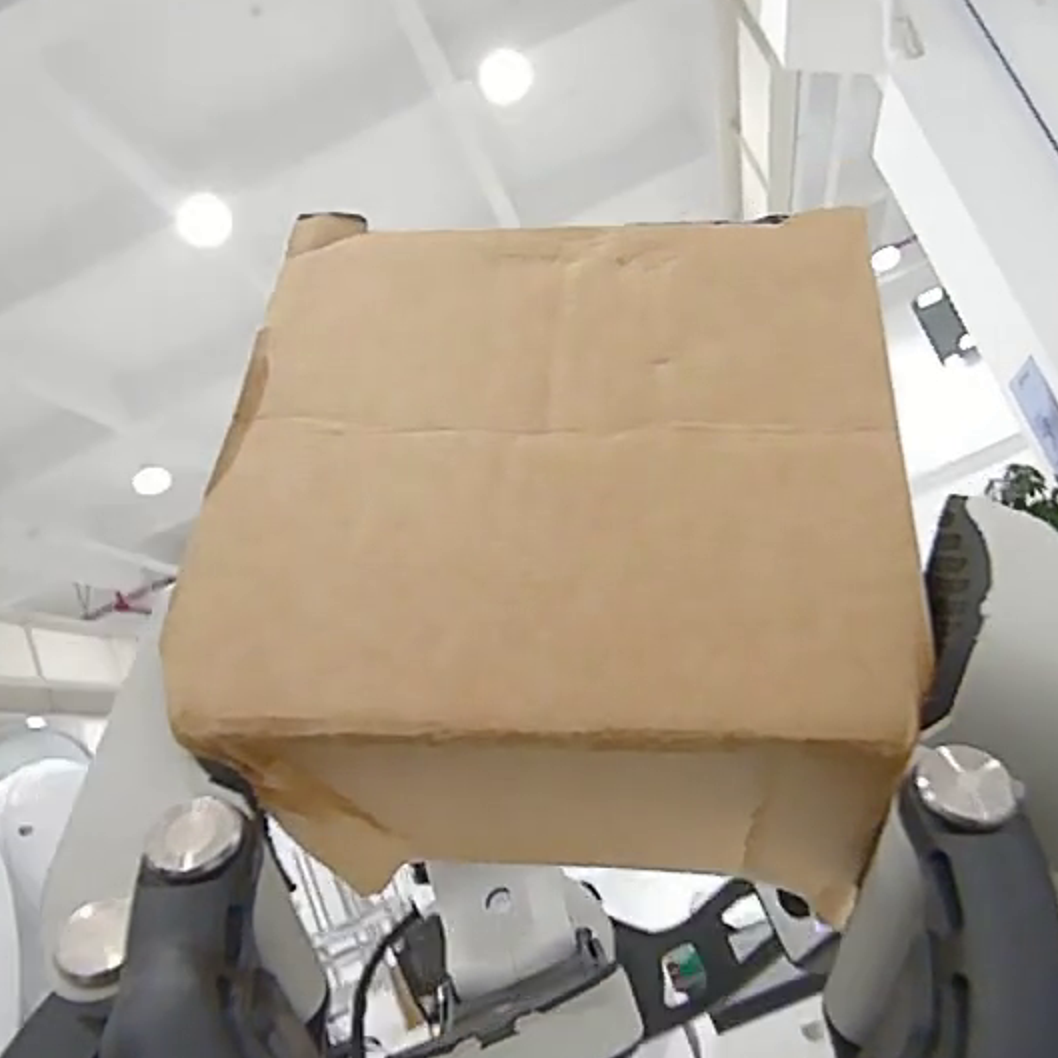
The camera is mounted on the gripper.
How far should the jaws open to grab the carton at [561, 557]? 8.0 cm.
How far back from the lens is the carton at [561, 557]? 10.7 cm.
